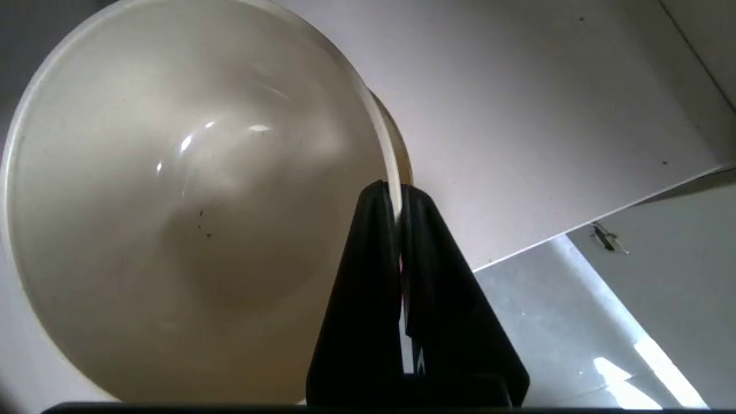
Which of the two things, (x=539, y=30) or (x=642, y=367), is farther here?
(x=642, y=367)

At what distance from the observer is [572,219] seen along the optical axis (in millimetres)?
154

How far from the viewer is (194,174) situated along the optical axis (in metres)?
0.16

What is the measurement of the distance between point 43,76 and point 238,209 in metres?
0.07

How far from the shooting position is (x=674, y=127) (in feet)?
0.49

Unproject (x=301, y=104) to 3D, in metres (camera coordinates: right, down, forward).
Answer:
(-0.025, -0.038, 0.145)

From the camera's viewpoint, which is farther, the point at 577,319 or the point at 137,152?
the point at 577,319

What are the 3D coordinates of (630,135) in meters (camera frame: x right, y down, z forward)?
(0.108, -0.028, 0.152)

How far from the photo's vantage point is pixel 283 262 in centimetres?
15.8

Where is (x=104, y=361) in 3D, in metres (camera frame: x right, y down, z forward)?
(-0.085, 0.051, 0.121)

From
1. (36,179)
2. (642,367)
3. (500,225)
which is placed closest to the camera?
(36,179)

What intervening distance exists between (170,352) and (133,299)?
25mm

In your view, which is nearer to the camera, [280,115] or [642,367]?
[280,115]

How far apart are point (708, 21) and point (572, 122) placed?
0.193 feet

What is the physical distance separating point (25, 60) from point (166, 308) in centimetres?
25.8

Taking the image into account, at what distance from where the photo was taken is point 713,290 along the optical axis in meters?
0.27

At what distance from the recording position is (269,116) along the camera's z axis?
0.500 ft

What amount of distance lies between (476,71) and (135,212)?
0.512 feet

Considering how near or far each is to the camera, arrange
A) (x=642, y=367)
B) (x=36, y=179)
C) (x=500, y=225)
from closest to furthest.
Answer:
(x=36, y=179), (x=500, y=225), (x=642, y=367)

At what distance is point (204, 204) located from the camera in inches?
6.19

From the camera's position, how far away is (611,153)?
153mm

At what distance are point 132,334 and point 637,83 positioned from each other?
0.712ft

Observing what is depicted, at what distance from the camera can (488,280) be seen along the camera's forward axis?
1.829 feet
